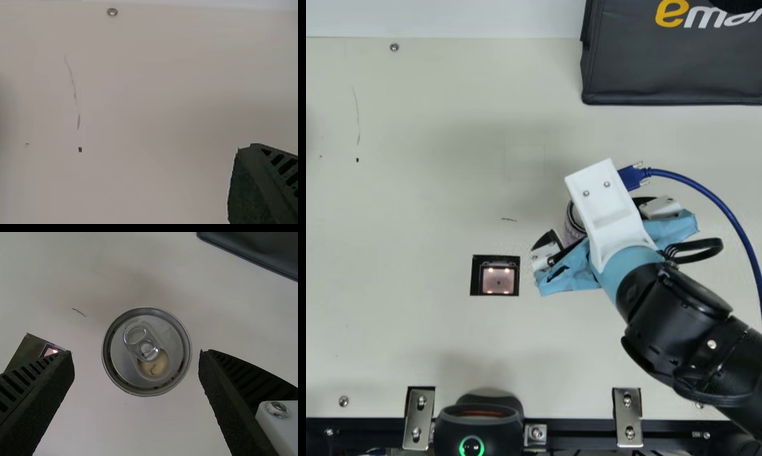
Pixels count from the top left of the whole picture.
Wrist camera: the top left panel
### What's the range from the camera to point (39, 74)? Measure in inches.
20.8 in

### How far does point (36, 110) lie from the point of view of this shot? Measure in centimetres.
50.3 cm

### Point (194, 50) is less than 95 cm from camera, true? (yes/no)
yes

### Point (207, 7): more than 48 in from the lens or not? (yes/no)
no

